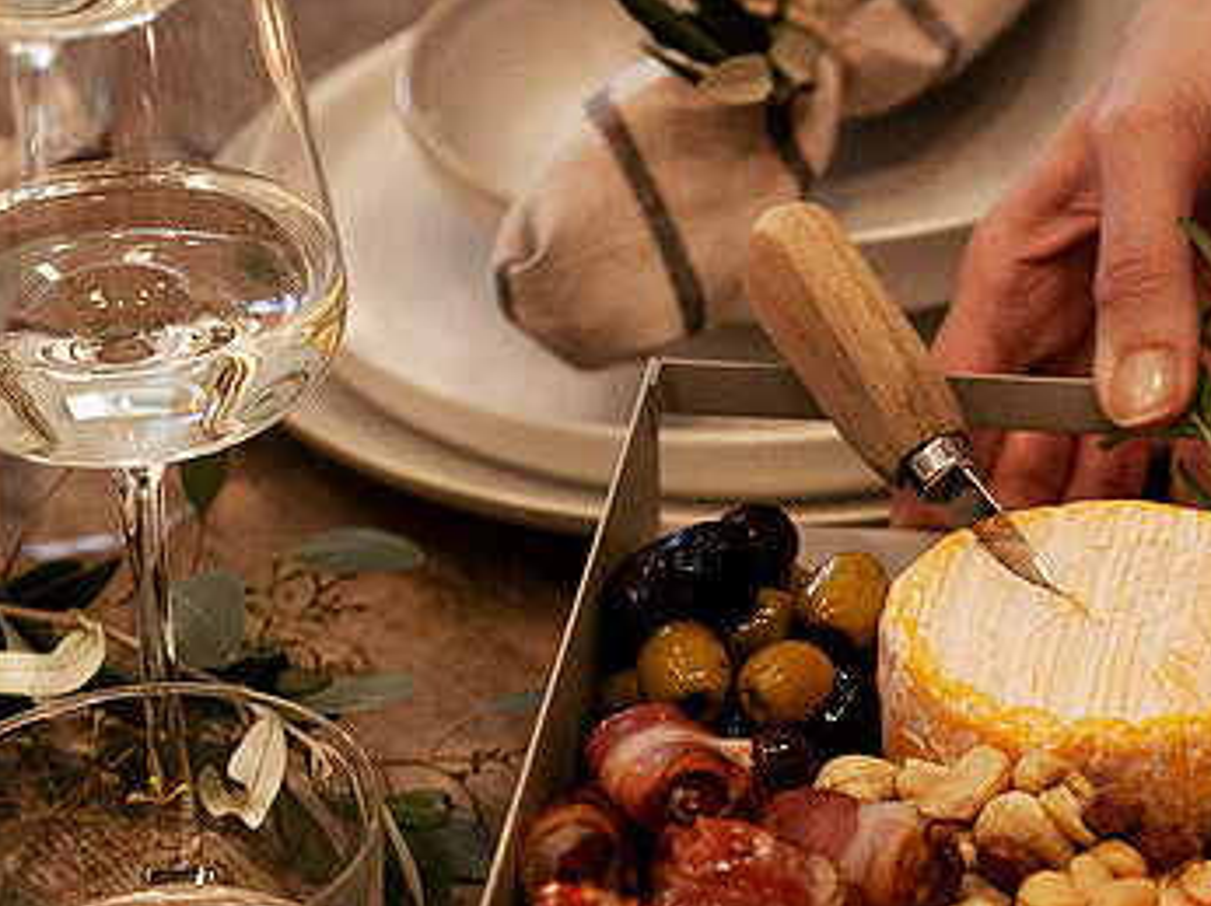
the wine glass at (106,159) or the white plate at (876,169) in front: The wine glass.
